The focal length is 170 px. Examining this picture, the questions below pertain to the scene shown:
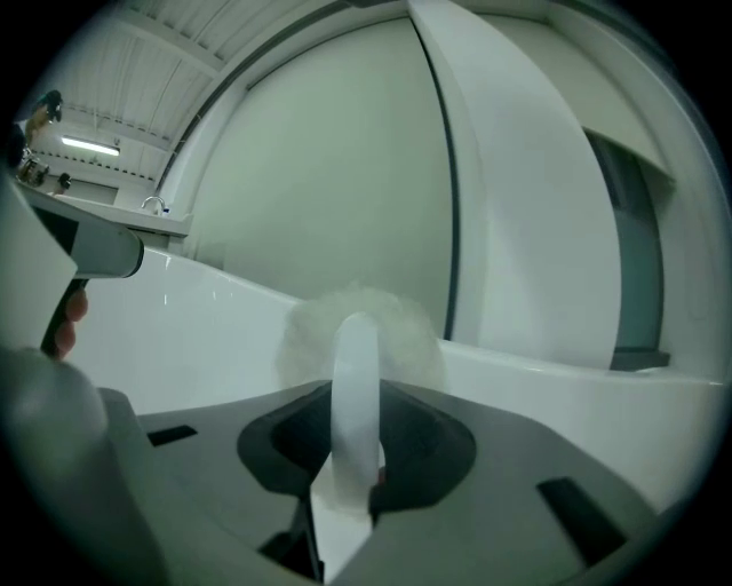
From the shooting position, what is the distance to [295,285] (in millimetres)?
483

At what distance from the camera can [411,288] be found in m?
0.398
